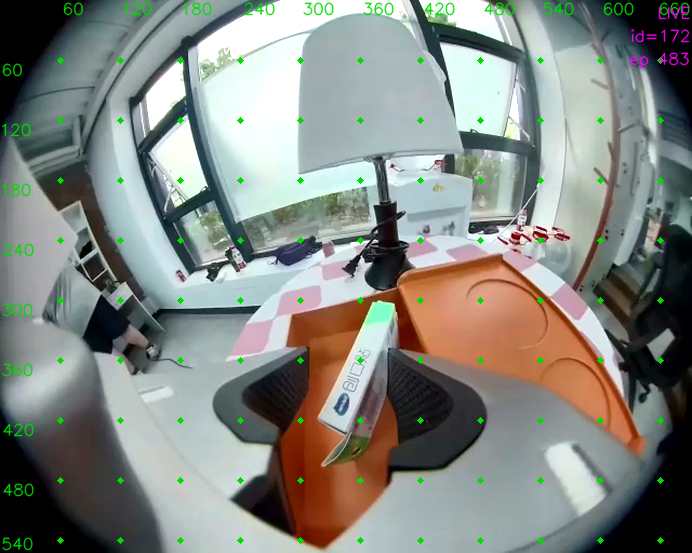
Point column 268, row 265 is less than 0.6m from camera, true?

No.

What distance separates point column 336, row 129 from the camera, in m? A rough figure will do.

0.12m.

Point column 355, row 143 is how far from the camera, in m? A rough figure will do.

0.12m.

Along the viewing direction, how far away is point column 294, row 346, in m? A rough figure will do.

0.17m.

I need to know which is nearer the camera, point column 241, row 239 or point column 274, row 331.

Point column 274, row 331.

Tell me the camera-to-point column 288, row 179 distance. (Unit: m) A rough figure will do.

1.05m.

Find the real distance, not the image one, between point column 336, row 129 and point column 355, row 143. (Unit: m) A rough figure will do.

0.03m.

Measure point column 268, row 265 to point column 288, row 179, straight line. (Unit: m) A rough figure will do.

0.66m.

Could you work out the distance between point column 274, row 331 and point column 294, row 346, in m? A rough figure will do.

0.10m.

